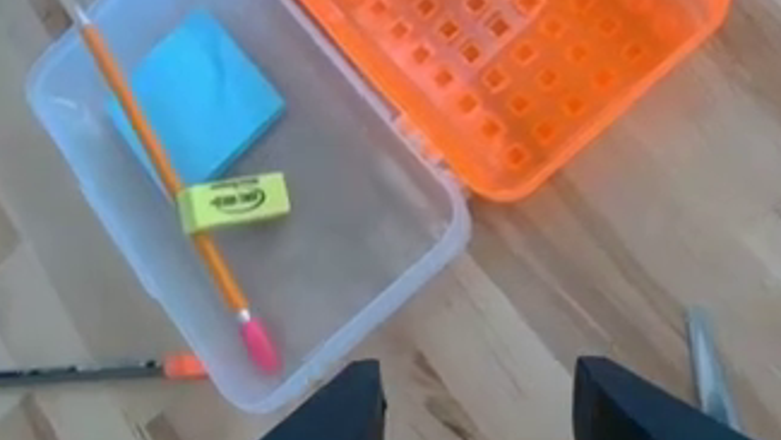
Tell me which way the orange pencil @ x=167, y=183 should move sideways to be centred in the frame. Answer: Right.
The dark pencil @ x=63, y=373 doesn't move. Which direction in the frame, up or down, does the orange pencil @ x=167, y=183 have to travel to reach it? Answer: Down.
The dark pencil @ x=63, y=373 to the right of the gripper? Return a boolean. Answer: False
